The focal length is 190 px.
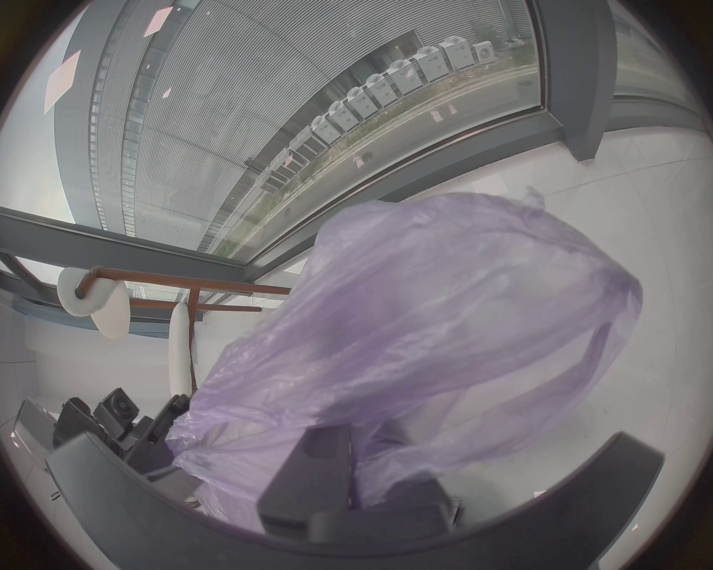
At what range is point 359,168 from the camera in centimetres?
49.2

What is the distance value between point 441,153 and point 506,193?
191 millimetres

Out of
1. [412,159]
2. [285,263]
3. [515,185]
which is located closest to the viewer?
[515,185]

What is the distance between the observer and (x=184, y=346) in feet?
1.203

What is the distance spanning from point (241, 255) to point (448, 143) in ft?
3.202

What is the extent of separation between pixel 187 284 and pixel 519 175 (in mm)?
903

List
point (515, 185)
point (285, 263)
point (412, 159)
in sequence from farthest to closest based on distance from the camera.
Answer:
point (285, 263) > point (412, 159) > point (515, 185)

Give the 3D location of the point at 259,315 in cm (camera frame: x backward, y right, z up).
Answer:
(-92.7, -49.9, -15.5)

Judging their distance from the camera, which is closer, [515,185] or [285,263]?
[515,185]

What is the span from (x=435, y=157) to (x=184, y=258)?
1087 millimetres

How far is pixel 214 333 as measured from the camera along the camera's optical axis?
4.563 ft

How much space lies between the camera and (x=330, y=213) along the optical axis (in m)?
0.633

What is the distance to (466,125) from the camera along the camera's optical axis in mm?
346

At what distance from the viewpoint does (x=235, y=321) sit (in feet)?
3.659

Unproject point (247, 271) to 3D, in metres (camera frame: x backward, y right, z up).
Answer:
(-0.961, -0.588, 0.073)

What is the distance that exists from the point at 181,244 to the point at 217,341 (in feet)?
3.167

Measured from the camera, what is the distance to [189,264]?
744mm

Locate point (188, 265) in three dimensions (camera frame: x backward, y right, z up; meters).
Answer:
(-0.740, -0.798, 0.092)

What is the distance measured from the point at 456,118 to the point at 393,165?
210mm

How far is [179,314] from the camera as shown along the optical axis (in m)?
0.408

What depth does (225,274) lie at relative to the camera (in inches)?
34.98

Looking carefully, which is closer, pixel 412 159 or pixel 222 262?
pixel 412 159

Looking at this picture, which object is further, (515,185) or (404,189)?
(404,189)
